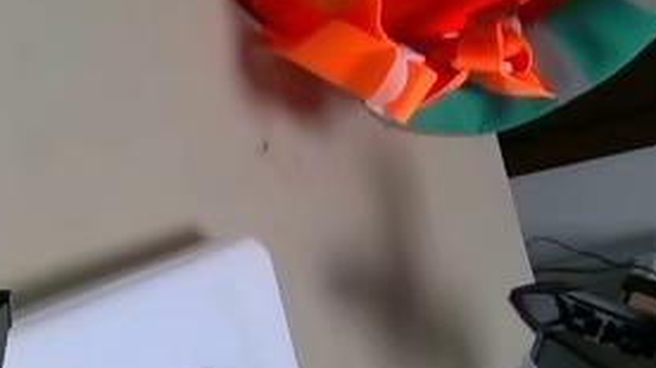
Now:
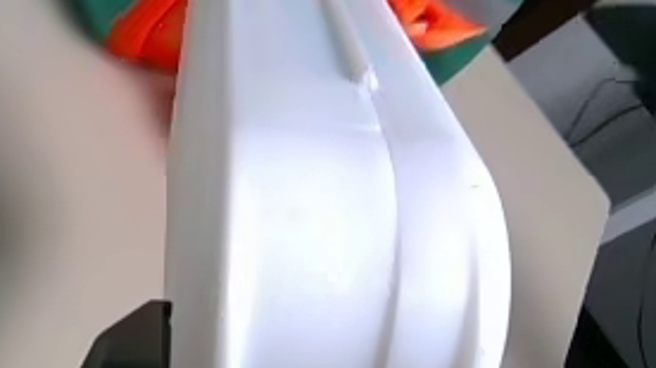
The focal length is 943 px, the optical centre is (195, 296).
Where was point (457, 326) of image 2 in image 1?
moved
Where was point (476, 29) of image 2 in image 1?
[548, 93]
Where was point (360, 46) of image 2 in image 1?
moved
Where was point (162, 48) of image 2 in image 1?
out of view
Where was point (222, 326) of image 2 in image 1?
moved
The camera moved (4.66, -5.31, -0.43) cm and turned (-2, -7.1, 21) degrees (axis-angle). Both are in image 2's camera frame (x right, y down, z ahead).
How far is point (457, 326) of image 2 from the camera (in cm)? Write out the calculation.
Match in image 1: it moved, so can't triangulate
Depth by eye ~ 8.1 cm
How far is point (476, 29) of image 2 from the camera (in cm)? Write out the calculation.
Match in image 1: (548, 93)
Lens distortion: small
Corrected for the turn = (548, 93) rotated by (2, 7.1, -21) degrees = (579, -95)
Disparity in y = -95 - 29 = -124 px
Pixels from centre = -95 - 296 = -391 px
Depth = (focal length * move down - pixels from centre * move ahead) / disparity = (943 * (-5.31) - (-391) * (-0.43)) / (-124) = (-5007.33 - 168.13) / (-124) = -5175.46 / (-124) = 41.7 cm
